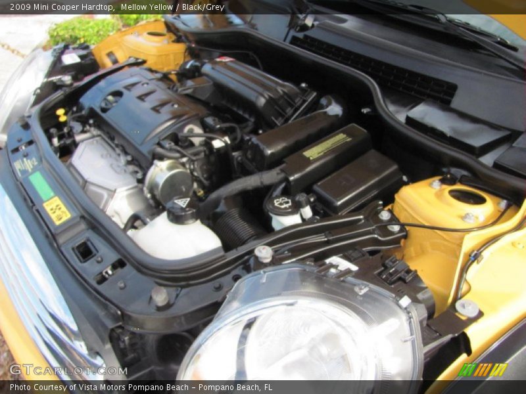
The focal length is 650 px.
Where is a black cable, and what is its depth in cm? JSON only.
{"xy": [447, 228], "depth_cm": 113.3}
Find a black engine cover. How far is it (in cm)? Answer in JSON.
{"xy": [141, 110], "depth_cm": 144.3}
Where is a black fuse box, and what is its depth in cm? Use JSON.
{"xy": [359, 183], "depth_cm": 128.0}
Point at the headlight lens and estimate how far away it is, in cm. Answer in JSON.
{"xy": [306, 333], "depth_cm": 94.3}
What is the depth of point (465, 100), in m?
1.29
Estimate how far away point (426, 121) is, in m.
1.29
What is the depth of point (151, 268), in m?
1.11
